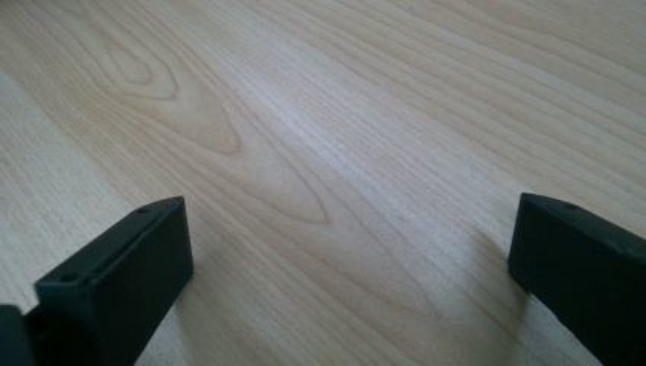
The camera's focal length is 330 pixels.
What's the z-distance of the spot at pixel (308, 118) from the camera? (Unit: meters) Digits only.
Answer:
0.122
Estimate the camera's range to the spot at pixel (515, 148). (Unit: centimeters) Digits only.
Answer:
11.7
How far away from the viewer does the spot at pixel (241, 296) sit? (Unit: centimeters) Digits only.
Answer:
9.4
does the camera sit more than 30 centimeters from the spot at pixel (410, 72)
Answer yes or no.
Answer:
No
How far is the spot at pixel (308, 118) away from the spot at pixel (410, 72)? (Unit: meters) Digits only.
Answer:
0.047
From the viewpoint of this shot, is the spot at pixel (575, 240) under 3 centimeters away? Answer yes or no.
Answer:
No
